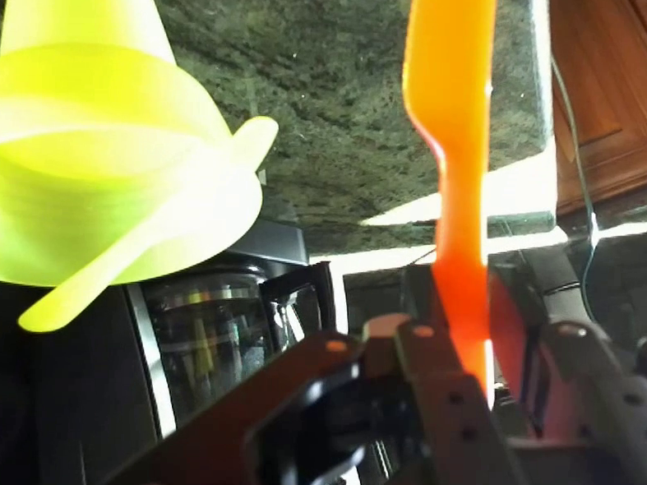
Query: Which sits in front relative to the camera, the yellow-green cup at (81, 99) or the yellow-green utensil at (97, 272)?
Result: The yellow-green cup
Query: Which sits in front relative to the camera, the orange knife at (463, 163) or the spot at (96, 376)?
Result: The orange knife at (463, 163)
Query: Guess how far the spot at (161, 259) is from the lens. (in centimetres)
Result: 27.7 centimetres
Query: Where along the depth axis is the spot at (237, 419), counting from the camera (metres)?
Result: 0.098 metres
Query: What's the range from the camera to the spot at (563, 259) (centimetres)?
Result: 102.3 centimetres
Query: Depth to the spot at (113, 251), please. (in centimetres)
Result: 23.7 centimetres
